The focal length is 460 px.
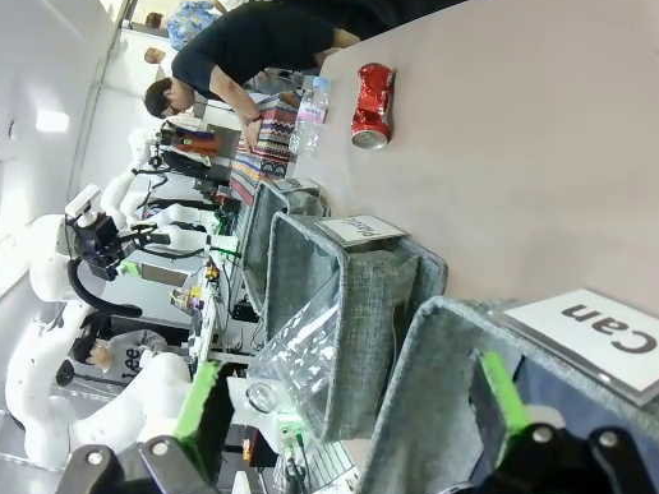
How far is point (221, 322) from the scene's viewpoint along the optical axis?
8.799 feet

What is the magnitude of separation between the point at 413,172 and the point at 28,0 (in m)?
3.439

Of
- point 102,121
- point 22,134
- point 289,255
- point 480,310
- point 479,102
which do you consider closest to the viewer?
point 480,310

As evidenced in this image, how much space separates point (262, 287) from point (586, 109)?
0.763 m

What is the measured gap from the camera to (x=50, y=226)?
760 mm

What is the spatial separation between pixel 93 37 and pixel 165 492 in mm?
5390

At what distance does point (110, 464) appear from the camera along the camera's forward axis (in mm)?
89

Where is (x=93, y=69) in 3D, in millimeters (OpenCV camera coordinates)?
(-2738, -2027, 4575)

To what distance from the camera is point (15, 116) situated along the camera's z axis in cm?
295.0

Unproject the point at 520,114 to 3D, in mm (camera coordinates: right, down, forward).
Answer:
(173, -120, 381)

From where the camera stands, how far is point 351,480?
28.25 inches

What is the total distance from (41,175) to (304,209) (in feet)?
13.571

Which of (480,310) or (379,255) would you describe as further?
(379,255)

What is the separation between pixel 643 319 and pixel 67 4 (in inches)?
175.44

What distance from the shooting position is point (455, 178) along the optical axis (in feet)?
1.528

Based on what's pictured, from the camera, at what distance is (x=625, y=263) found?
26.0 centimetres

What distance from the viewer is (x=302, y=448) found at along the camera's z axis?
39.54 inches

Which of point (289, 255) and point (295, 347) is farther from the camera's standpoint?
point (289, 255)

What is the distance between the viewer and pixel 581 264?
295 millimetres

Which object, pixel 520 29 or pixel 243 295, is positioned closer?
pixel 520 29

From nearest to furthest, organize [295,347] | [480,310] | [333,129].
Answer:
1. [480,310]
2. [295,347]
3. [333,129]

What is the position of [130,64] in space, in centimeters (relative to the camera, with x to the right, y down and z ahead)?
(-245.7, -222.5, 500.5)

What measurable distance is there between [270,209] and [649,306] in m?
0.882
